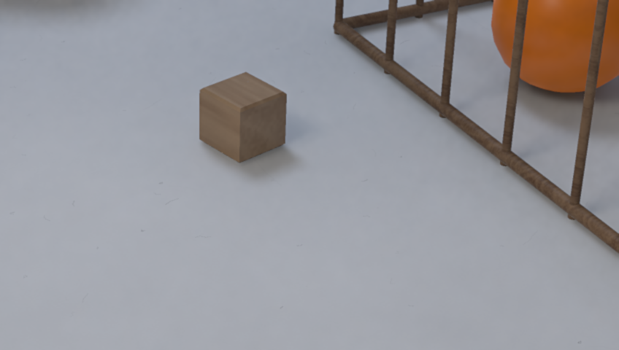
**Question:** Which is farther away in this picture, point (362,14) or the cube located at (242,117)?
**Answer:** point (362,14)

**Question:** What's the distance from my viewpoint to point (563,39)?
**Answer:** 27.7 in

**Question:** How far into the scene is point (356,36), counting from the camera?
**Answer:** 30.3 in

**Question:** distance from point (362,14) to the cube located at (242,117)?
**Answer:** 6.6 in

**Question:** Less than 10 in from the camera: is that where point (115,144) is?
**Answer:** no

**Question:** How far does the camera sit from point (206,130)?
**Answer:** 26.8 in

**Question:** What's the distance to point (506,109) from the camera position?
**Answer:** 26.2 in

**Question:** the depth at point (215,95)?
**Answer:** 26.3 in

